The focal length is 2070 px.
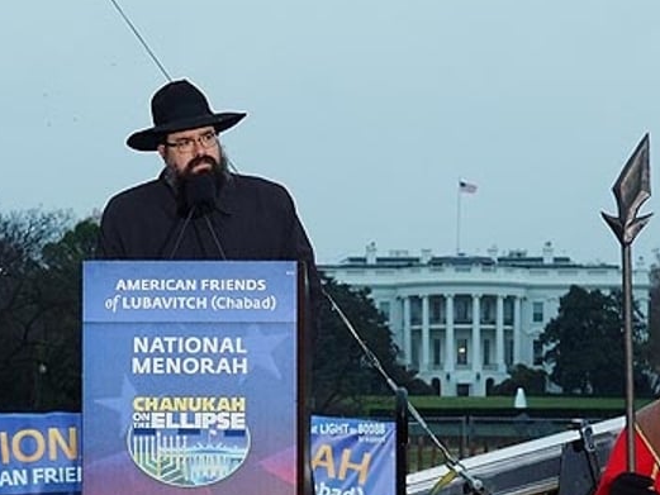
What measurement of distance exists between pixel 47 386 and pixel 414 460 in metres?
11.2

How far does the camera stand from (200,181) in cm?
582

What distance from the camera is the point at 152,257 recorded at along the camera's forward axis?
19.3 ft

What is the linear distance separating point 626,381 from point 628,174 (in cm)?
50

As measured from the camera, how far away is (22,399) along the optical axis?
36931 mm

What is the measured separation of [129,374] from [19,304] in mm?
32746

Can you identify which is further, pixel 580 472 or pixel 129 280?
pixel 580 472

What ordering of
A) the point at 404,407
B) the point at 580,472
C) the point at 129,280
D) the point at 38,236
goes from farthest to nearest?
the point at 38,236 > the point at 580,472 > the point at 404,407 > the point at 129,280

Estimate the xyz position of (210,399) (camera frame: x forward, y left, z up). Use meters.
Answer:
(5.33, 0.31, -0.39)

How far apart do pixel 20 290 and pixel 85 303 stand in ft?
109

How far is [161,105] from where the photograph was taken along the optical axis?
5.87 meters

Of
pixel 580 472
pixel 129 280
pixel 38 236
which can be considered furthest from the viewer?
pixel 38 236

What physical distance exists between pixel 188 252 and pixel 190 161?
26 centimetres

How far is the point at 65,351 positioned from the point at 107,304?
1234 inches

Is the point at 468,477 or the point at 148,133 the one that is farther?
the point at 468,477

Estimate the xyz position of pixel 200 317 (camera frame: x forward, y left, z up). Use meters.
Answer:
(5.34, 0.33, -0.18)

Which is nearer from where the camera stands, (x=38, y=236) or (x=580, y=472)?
(x=580, y=472)

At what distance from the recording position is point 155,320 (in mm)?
5329

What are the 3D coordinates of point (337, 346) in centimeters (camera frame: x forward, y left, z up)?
(4562, -17, -218)

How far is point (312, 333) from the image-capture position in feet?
18.7

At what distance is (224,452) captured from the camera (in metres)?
5.32

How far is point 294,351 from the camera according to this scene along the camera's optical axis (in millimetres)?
5341

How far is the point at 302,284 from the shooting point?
5515 millimetres
